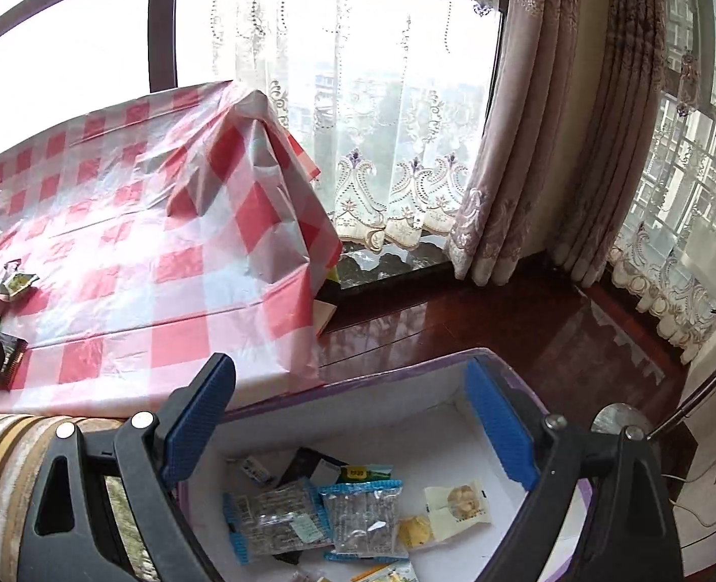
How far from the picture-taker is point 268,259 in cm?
29.9

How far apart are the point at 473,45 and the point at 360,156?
0.552m

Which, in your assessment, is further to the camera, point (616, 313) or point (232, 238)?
point (616, 313)

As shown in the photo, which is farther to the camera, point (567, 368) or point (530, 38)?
point (567, 368)

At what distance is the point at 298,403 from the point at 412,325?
0.926m

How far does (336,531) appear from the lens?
233mm

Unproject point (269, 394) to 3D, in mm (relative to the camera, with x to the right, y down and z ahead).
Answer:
(-70, 84, 234)

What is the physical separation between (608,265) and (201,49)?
1.908m

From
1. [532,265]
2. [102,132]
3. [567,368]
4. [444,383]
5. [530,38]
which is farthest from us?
[532,265]

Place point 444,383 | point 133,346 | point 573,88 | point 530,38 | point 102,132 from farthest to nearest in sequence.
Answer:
1. point 573,88
2. point 530,38
3. point 102,132
4. point 444,383
5. point 133,346

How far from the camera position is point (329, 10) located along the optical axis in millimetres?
517

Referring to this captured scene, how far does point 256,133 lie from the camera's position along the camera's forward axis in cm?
32.1

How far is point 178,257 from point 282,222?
14.3 cm

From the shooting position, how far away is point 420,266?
1.215 meters

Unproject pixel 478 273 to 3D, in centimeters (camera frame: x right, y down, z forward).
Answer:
(46.1, -6.2, 112.8)

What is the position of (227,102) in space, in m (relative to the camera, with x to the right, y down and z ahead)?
(-0.207, -0.298, 0.399)

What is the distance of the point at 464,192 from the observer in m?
1.083

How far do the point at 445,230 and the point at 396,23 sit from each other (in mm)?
813

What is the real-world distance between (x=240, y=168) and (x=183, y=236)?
117mm

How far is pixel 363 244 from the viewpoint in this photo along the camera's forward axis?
3.786 feet

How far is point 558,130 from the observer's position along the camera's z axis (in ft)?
2.534

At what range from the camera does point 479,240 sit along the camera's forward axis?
3.466 feet

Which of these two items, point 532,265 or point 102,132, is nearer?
point 102,132
